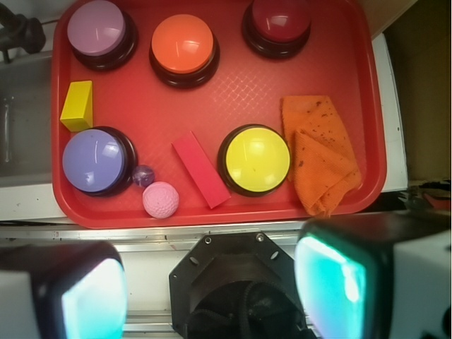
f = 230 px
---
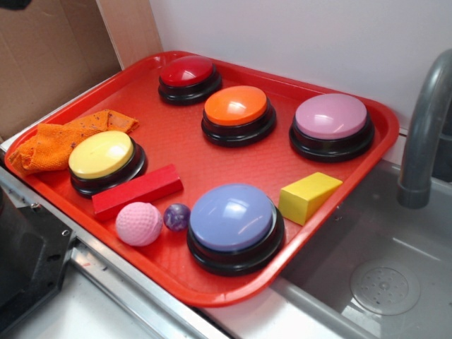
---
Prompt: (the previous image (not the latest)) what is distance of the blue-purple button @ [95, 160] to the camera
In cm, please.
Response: It's roughly 24.7 cm from the lens.

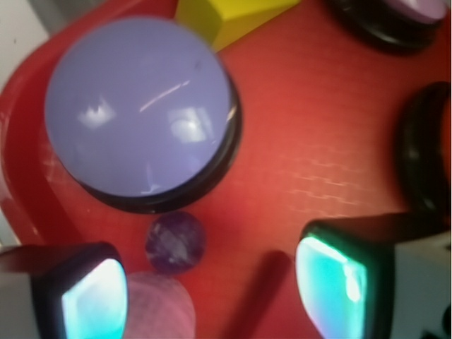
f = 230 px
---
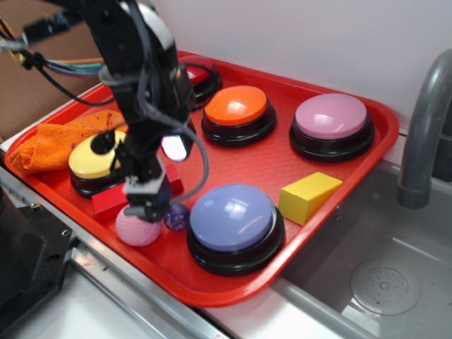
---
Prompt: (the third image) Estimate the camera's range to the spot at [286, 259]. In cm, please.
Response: I'd say 10.7 cm.

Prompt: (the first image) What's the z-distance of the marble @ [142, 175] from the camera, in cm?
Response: 25.8 cm.

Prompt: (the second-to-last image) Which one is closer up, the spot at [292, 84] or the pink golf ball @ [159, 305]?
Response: The pink golf ball @ [159, 305] is nearer.

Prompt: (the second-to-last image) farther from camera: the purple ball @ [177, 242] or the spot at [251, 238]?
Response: The spot at [251, 238] is more distant.

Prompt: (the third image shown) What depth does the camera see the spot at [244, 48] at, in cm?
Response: About 12.5 cm.

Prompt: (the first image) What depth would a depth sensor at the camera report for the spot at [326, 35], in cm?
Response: Its depth is about 29.9 cm.

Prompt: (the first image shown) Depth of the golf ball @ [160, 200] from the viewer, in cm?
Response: About 24.9 cm.

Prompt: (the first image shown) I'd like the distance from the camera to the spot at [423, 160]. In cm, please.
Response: Looks like 27.7 cm.

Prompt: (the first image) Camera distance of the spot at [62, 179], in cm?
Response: It's 26.9 cm away.

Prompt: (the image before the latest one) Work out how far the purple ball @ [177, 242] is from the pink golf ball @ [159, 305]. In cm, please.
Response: Roughly 2.3 cm.

